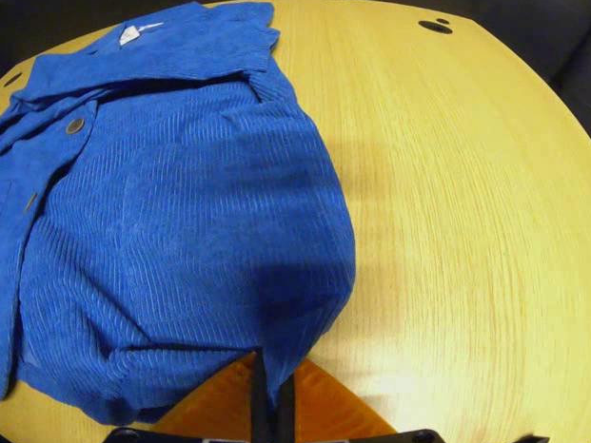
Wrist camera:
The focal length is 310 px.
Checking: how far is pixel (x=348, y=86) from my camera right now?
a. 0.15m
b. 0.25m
b

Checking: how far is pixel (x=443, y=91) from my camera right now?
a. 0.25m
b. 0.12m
a

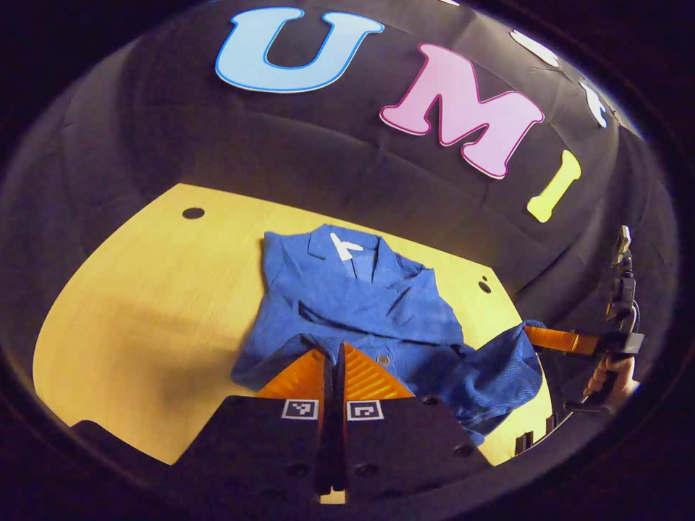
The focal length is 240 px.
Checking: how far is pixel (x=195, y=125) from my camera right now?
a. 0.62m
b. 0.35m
b

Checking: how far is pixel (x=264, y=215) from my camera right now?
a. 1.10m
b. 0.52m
b

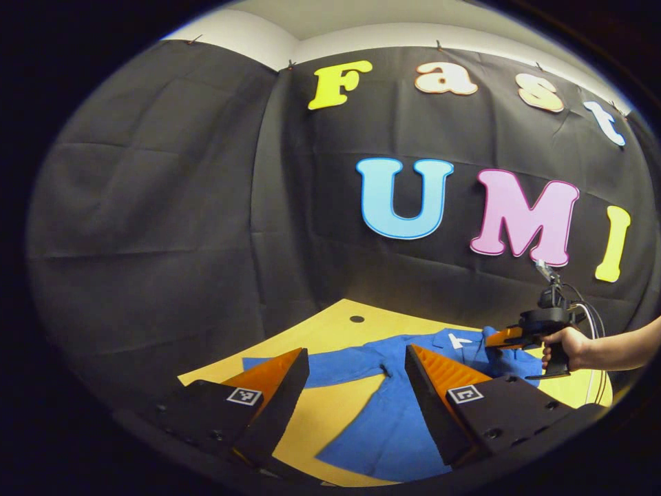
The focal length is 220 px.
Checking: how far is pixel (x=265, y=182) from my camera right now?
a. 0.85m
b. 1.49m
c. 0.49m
a

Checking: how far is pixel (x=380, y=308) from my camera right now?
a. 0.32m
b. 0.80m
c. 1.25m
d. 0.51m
b

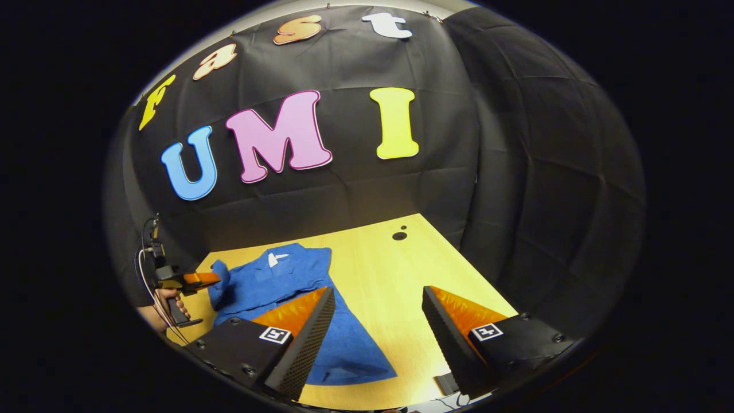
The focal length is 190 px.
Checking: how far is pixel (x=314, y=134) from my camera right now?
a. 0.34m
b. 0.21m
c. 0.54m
c

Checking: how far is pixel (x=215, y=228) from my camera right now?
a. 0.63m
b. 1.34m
a

